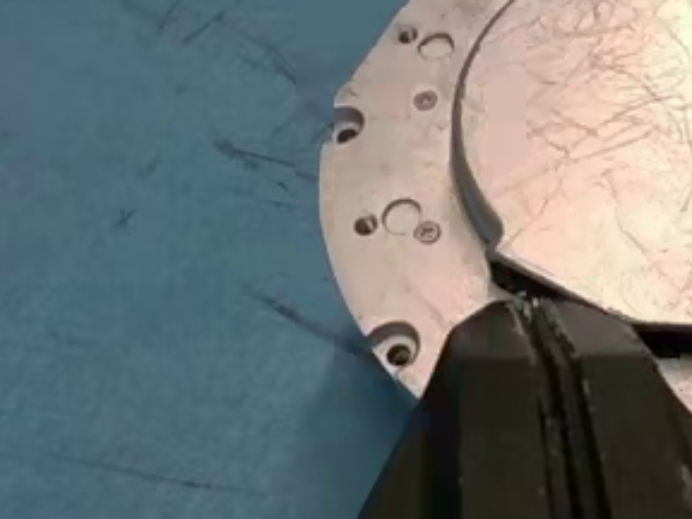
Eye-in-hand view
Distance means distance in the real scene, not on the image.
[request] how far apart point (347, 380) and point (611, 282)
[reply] 2.1 inches
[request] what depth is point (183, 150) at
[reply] 7.6 inches
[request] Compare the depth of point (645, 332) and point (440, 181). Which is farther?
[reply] Point (440, 181)
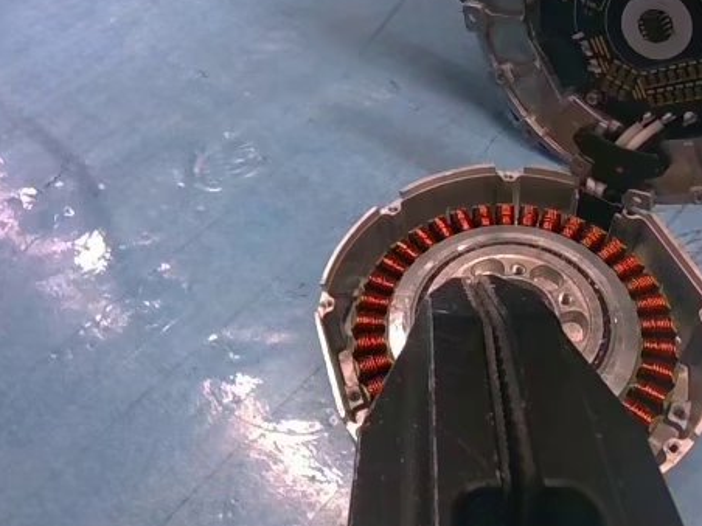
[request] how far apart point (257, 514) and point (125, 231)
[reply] 4.3 inches
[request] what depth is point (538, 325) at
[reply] 3.0 inches
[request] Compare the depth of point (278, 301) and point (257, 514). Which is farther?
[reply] Point (278, 301)
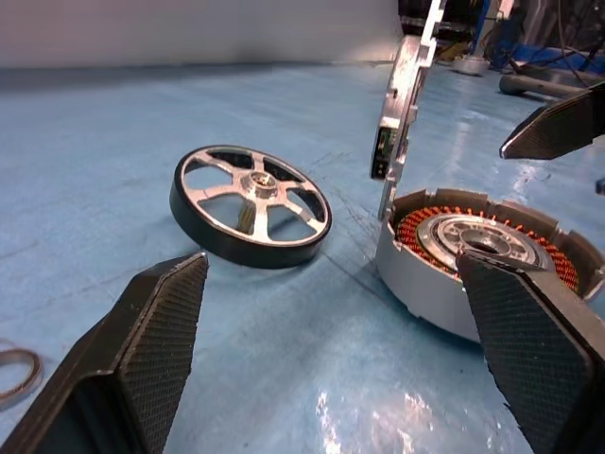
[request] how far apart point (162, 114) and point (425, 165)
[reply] 10.3 inches
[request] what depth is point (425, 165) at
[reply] 13.9 inches
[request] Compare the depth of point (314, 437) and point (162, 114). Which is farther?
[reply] Point (162, 114)
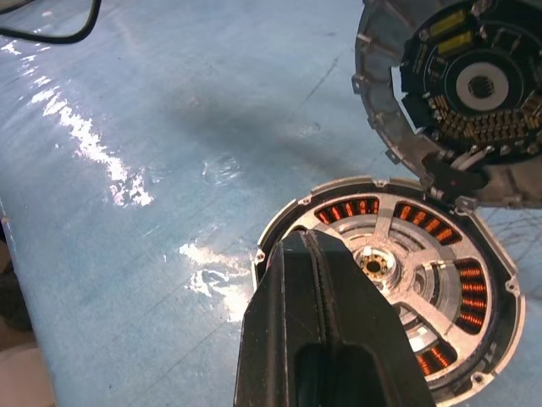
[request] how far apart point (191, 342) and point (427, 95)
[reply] 5.7 inches
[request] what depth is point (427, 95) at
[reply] 4.7 inches
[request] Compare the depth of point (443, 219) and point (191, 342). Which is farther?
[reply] Point (191, 342)
